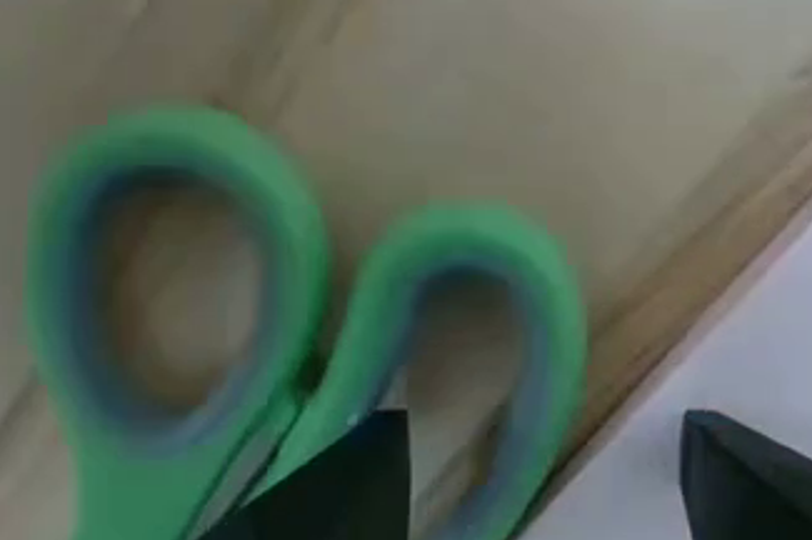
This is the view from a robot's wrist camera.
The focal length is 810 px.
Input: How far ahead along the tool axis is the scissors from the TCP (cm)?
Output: 2.1 centimetres
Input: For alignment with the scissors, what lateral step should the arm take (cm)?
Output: left by 6.3 centimetres
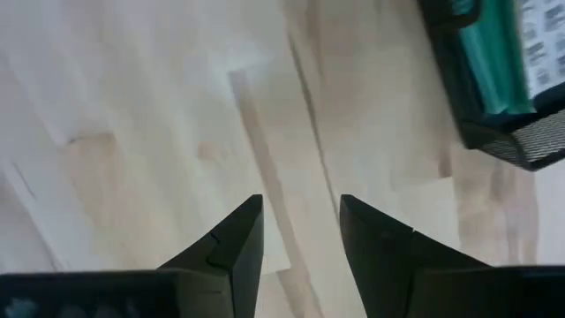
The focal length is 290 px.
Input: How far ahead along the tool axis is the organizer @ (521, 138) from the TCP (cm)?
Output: 5.3 centimetres
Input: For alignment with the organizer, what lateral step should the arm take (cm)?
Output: right by 12.0 centimetres
